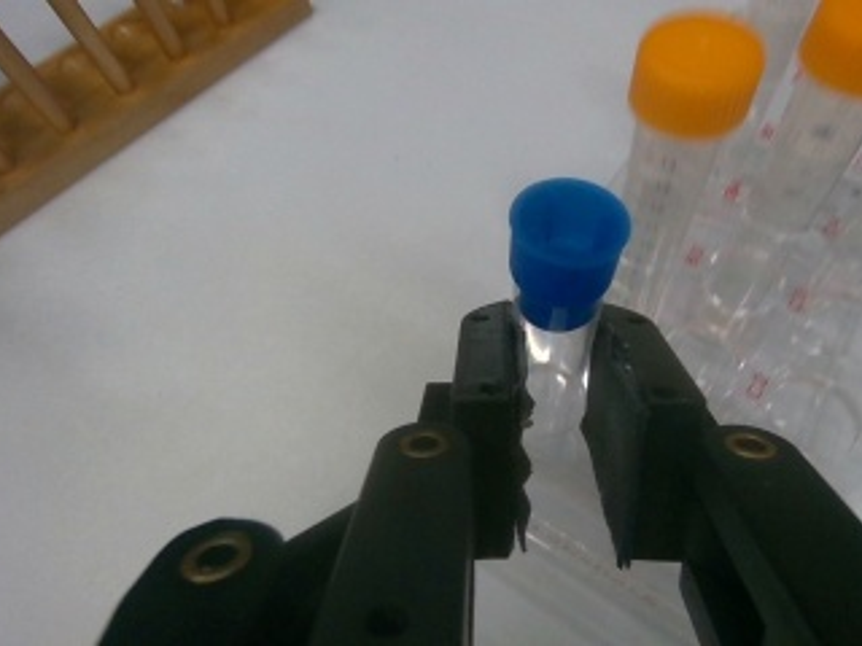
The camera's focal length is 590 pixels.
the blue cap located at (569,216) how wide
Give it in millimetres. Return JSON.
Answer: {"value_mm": 12}
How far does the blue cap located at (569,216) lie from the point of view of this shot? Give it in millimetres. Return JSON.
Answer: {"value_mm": 66}
